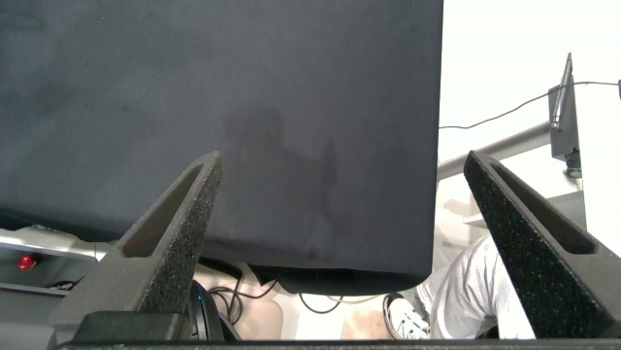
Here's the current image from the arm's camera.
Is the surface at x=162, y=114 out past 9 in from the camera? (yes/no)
Yes
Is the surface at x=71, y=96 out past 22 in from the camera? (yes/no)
No
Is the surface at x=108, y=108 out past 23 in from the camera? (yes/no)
No
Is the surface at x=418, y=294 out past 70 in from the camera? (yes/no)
No
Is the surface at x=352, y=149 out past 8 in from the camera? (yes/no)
Yes
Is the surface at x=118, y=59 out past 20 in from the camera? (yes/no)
No
